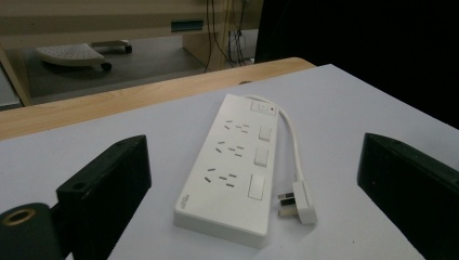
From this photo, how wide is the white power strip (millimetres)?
83 millimeters.

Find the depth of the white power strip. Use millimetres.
220 millimeters.

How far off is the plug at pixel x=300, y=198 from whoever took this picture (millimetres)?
227 millimeters.

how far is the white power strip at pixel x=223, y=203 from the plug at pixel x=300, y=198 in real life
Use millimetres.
74 millimeters.

